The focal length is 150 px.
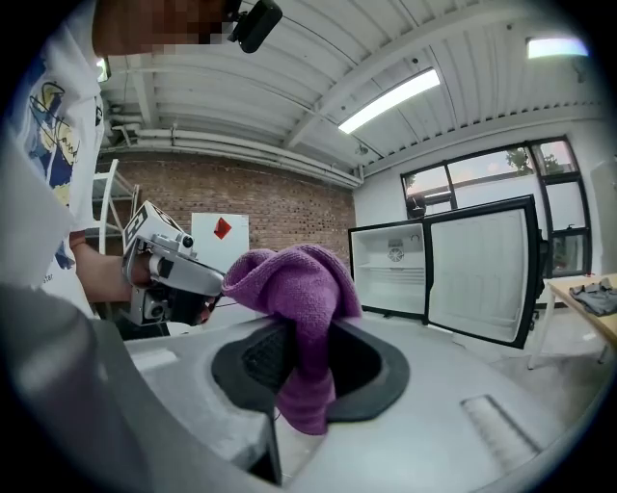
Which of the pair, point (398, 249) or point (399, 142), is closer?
point (398, 249)

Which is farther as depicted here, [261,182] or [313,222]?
[313,222]

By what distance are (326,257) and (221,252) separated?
1.30 meters

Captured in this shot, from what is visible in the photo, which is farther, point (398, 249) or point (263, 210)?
point (263, 210)

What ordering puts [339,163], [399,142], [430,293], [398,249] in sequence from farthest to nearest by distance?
[339,163], [399,142], [398,249], [430,293]

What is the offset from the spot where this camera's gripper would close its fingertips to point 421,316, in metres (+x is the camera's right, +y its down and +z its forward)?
(0.499, 0.267, 0.401)

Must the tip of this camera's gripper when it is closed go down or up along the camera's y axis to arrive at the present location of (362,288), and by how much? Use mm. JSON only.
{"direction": "down", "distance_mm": 212}

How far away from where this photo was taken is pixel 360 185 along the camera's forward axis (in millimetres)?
2937

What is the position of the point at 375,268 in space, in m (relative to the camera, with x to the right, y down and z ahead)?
(0.427, 0.160, 0.889)

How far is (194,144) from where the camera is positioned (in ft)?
4.03

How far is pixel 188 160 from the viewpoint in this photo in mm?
1414

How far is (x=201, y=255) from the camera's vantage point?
41.18 inches

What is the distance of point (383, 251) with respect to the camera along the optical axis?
0.84 meters

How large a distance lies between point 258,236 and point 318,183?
1.52 meters

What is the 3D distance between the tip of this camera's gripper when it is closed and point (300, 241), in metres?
2.25

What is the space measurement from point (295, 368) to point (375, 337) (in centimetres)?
7.0

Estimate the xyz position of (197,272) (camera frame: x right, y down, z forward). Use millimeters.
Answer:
(-111, 29, 122)

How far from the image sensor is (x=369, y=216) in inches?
116.99

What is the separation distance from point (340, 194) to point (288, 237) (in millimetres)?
1556

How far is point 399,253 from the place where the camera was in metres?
0.76

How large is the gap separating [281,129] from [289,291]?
7.669 feet

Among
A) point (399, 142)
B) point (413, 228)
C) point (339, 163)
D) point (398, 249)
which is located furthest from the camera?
point (339, 163)

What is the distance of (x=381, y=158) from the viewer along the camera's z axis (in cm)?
247.7

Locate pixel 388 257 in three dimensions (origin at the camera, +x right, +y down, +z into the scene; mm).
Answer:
(479, 85, 813)

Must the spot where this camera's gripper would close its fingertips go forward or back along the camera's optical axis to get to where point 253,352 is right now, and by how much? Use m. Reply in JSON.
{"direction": "back", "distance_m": 0.050}

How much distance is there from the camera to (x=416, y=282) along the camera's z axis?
2.283ft

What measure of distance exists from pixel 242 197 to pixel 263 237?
0.62 meters
